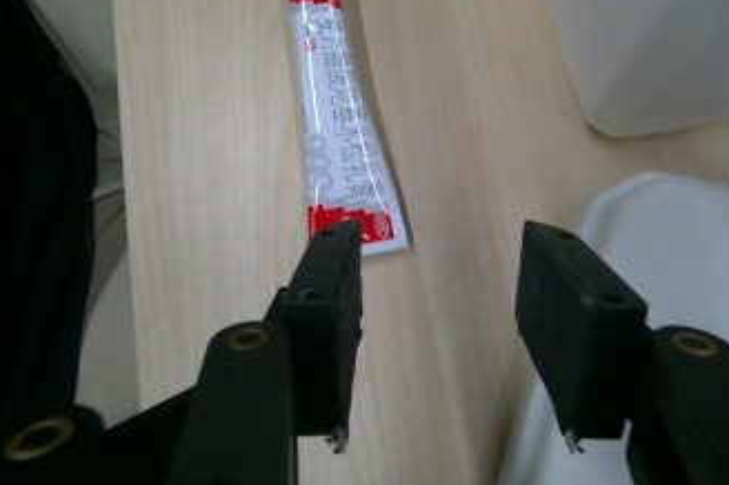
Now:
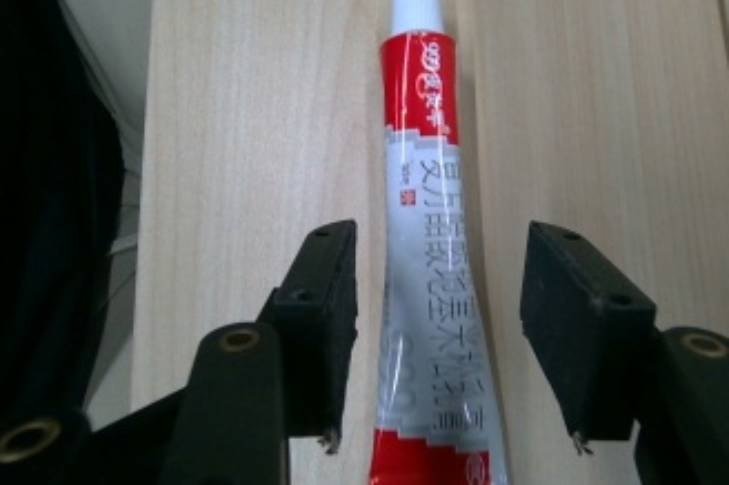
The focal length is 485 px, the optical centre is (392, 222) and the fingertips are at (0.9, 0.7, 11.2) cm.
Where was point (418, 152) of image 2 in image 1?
[314, 14]
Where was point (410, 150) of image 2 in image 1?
[308, 14]
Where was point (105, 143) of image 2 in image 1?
[78, 106]
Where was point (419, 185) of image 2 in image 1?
[317, 36]
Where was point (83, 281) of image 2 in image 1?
[72, 215]
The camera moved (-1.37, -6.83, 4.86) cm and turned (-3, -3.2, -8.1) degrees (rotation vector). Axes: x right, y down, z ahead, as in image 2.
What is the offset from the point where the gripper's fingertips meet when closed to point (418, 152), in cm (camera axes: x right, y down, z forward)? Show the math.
Same point in image 1: (314, 14)
Lens distortion: small
Without the rotation = (314, 14) rotated by (3, 3.2, 8.1) degrees = (372, -23)
Disparity in y = -23 − 152 = -175 px
Pixels from centre = -23 − 222 = -245 px
Depth = (focal length × move down − pixels from centre × move ahead) ÷ disparity = (485 × (-6.83) − (-245) × 4.86) ÷ (-175) = (-3312.55 − (-1190.7)) ÷ (-175) = -2121.85 ÷ (-175) = 12.1 cm
Right of the camera = (x − centre x) × depth ÷ focal length = (418 − 392) × 12.1 ÷ 485 = 0.6 cm
Down from the camera = (y − centre y) × depth ÷ focal length = (152 − 222) × 12.1 ÷ 485 = -1.7 cm
Offset = (right, down, depth) − fingertips = (0.6, -1.7, 12.1) − (0.9, 0.7, 11.2) = (-0.3, -2.4, 0.9) cm
Is that point where the fingertips would close? no
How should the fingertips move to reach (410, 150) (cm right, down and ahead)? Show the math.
Same point in image 1: (308, 14)
Lens distortion: small
Without the rotation = (308, 14) rotated by (3, 3.2, 8.1) degrees = (366, -23)
Disparity in y = -23 − 150 = -173 px
Pixels from centre = -23 − 222 = -245 px
Depth = (focal length × move down − pixels from centre × move ahead) ÷ disparity = (485 × (-6.83) − (-245) × 4.86) ÷ (-173) = (-3312.55 − (-1190.7)) ÷ (-173) = -2121.85 ÷ (-173) = 12.3 cm
Right of the camera = (x − centre x) × depth ÷ focal length = (410 − 392) × 12.3 ÷ 485 = 0.5 cm
Down from the camera = (y − centre y) × depth ÷ focal length = (150 − 222) × 12.3 ÷ 485 = -1.8 cm
Offset = (right, down, depth) − fingertips = (0.5, -1.8, 12.3) − (0.9, 0.7, 11.2) = (-0.4, -2.5, 1.1) cm
Is that point where the fingertips would close? no
